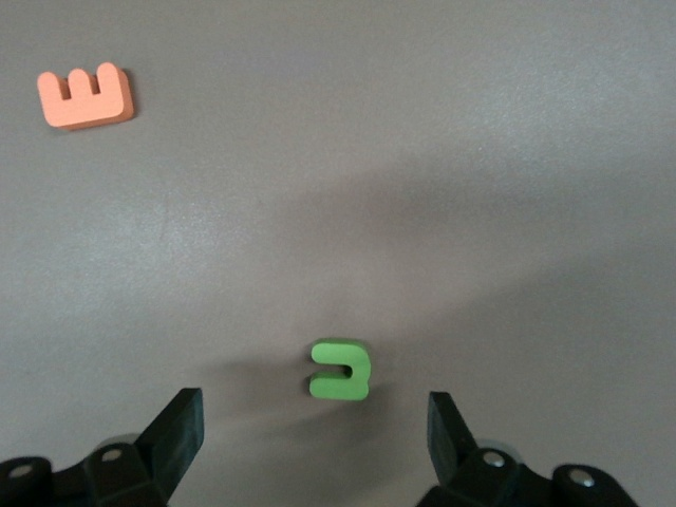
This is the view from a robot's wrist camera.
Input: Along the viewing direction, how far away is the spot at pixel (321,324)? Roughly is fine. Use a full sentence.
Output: The spot at pixel (321,324) sits 7in from the camera.
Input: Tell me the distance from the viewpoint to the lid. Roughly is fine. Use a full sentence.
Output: I don't see the lid anywhere in the frame.
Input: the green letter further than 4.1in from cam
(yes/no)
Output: yes
